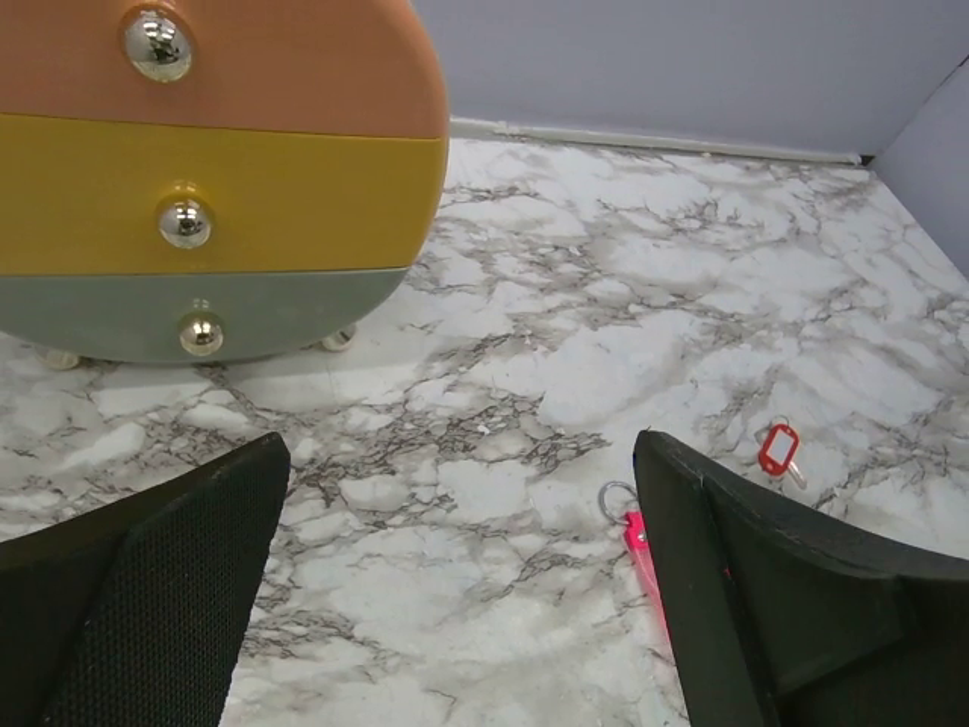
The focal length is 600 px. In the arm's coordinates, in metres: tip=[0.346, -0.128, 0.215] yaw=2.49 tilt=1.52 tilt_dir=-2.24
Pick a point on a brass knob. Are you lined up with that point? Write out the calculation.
Brass knob: at (156, 44)
Going straight down, the gripper lands at: (367, 632)
Error right in the picture ≈ -0.106 m
Error up in the picture ≈ 0.123 m
Picture right, in the arm's axes = (cos(yaw), sin(yaw)) = (cos(2.49), sin(2.49)) = (-0.795, 0.606)
Picture up, in the arm's axes = (-sin(yaw), cos(yaw)) = (-0.606, -0.795)
Move = error right * picture right + error up * picture up = -0.106 * (-0.795, 0.606) + 0.123 * (-0.606, -0.795) = (0.010, -0.162) m
Target = tip + move = (0.346, -0.128) + (0.010, -0.162) = (0.356, -0.290) m
Distance to move = sqrt(0.010^2 + (-0.162)^2) = 0.162 m
Lined up (within 0.02 m)? 0.162 >= 0.02, so no
